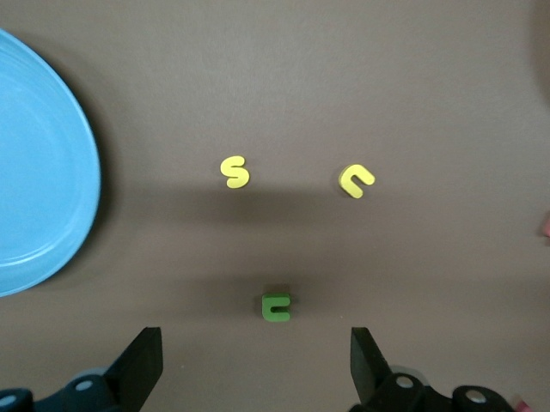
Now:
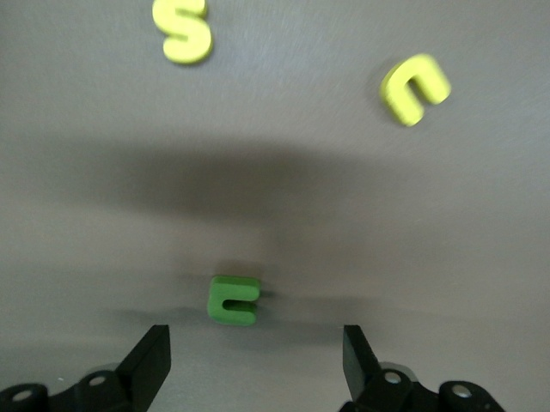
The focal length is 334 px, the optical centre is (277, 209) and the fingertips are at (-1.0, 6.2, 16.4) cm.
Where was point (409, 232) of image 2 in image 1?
[371, 253]
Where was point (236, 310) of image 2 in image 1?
[278, 312]
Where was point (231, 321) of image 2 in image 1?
[276, 319]
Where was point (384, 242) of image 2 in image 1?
[358, 261]
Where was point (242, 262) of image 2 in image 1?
[278, 284]
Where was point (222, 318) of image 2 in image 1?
[271, 318]
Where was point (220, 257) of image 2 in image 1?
[265, 283]
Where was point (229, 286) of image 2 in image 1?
[273, 298]
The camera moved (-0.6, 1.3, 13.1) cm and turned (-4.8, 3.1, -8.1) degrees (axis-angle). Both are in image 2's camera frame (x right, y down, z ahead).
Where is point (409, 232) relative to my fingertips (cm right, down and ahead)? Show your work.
Same point in image 1: (371, 253)
Lens distortion: small
Corrected for the turn = (371, 253) rotated by (4.8, -3.1, 8.1) degrees = (346, 236)
Shift in x = 346 − 409 = -63 px
Pixels from centre = 346 − 277 = 69 px
Depth = (focal length × move right − pixels from centre × move ahead) ÷ shift = (334 × (-0.6) − 69 × 13.1) ÷ (-63) = (-200.4 − 903.9) ÷ (-63) = -1104.3 ÷ (-63) = 17.5 cm
Right of the camera = (x − centre x) × depth ÷ focal length = (409 − 277) × 17.5 ÷ 334 = 6.9 cm
Down from the camera = (y − centre y) × depth ÷ focal length = (232 − 209) × 17.5 ÷ 334 = 1.2 cm
From the fingertips = (right, down, depth) − fingertips = (6.9, 1.2, 17.5) − (-1.0, 6.2, 16.4) = (7.9, -5.0, 1.1) cm
Is that point where the fingertips would close? no
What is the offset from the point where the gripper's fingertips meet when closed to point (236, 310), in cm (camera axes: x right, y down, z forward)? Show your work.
Same point in image 1: (278, 312)
Lens distortion: small
Corrected for the turn = (278, 312) rotated by (4.8, -3.1, 8.1) degrees = (248, 280)
Shift in y = 280 − 310 = -30 px
Pixels from centre = 280 − 209 = 71 px
Depth = (focal length × move down − pixels from centre × move ahead) ÷ shift = (334 × 1.3 − 71 × 13.1) ÷ (-30) = (434.2 − 930.1) ÷ (-30) = -495.9 ÷ (-30) = 16.5 cm
Right of the camera = (x − centre x) × depth ÷ focal length = (236 − 277) × 16.5 ÷ 334 = -2.0 cm
Down from the camera = (y − centre y) × depth ÷ focal length = (310 − 209) × 16.5 ÷ 334 = 5.0 cm
From the fingertips = (right, down, depth) − fingertips = (-2.0, 5.0, 16.5) − (-1.0, 6.2, 16.4) = (-1.0, -1.2, 0.1) cm
Is that point where the fingertips would close? maybe
